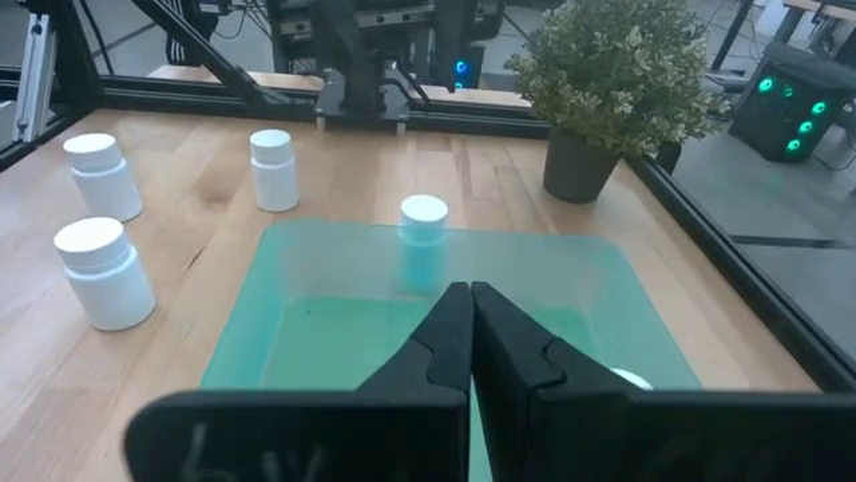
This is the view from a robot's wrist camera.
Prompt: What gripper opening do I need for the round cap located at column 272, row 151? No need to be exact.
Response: It's about 35 millimeters across.

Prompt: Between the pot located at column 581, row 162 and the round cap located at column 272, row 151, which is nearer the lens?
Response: It looks like the round cap is nearer.

